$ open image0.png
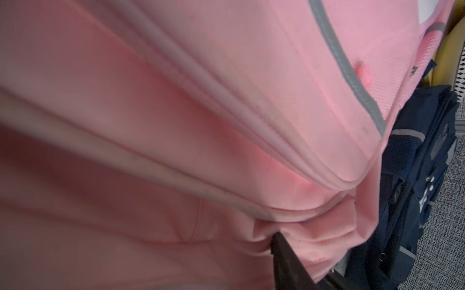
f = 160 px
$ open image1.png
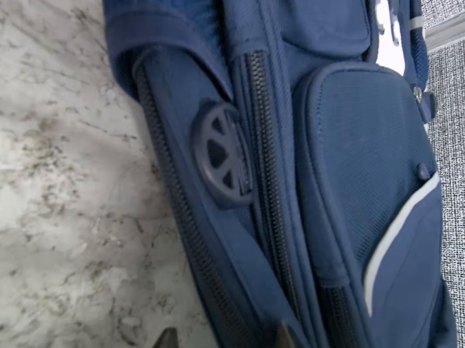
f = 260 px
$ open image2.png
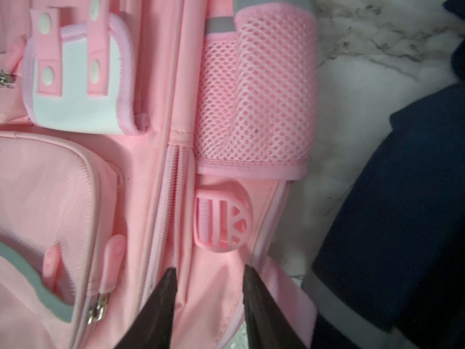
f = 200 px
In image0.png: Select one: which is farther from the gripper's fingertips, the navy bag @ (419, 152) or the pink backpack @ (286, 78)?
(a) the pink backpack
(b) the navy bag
(b)
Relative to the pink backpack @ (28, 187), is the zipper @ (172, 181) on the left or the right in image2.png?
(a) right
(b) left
(a)
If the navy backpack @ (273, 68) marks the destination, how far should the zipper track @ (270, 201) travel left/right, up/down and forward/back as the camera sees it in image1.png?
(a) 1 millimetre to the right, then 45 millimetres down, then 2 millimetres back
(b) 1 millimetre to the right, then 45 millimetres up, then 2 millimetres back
(b)
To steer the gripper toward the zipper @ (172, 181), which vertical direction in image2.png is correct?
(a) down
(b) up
(b)
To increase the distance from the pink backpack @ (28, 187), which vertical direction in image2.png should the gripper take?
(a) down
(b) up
(a)
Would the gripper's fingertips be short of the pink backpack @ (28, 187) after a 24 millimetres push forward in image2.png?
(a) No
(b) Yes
(b)
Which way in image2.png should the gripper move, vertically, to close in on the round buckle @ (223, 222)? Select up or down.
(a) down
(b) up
(b)
